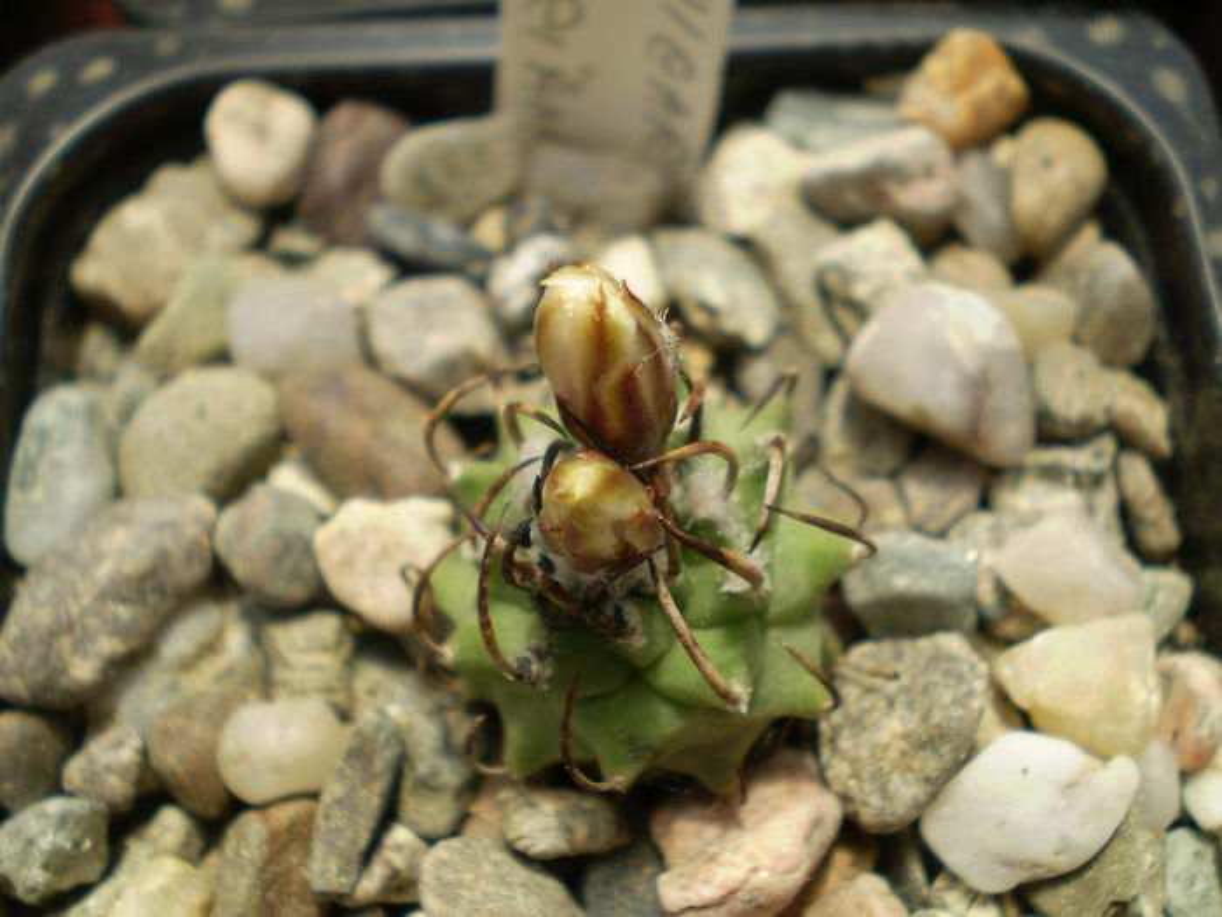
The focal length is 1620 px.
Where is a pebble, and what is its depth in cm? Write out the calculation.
Location: (1027, 811)
Edges: (926, 842), (1137, 774)
Size in pixels = √((1137 − 926)² + (842 − 774)²) = 222 px
Actual size ≈ 1.2 cm
Distance = focal length × actual size / size in pixels = 1620 × 1.2 / 222 = 8.8 cm
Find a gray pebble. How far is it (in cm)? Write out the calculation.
Location: (901, 725)
Edges: (854, 820), (947, 634)
Size in pixels = √((947 − 854)² + (820 − 634)²) = 208 px
Actual size ≈ 1.1 cm
Distance = focal length × actual size / size in pixels = 1620 × 1.1 / 208 = 8.6 cm
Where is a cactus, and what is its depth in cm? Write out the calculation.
Location: (632, 565)
Edges: (575, 266), (674, 769)
Size in pixels = √((674 − 575)² + (769 − 266)²) = 513 px
Actual size ≈ 2.6 cm
Distance = focal length × actual size / size in pixels = 1620 × 2.6 / 513 = 8.2 cm
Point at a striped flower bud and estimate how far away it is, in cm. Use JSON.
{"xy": [606, 364], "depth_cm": 7.3}
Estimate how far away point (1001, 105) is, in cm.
11.7
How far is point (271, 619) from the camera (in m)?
0.103
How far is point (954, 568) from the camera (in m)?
0.093
